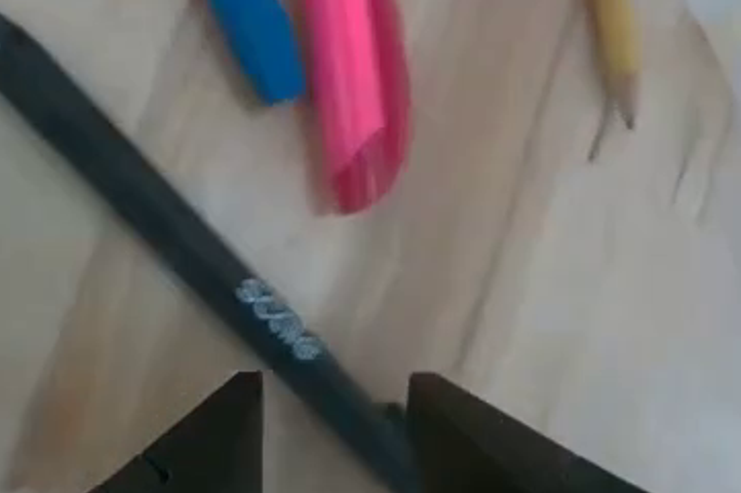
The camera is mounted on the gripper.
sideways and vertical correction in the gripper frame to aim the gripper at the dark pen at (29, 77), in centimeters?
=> Left: 4.9 centimeters, up: 5.0 centimeters
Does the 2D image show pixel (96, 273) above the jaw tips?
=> Yes
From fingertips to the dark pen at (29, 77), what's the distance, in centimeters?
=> About 7.1 centimeters
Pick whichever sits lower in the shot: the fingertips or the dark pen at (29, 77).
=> The fingertips
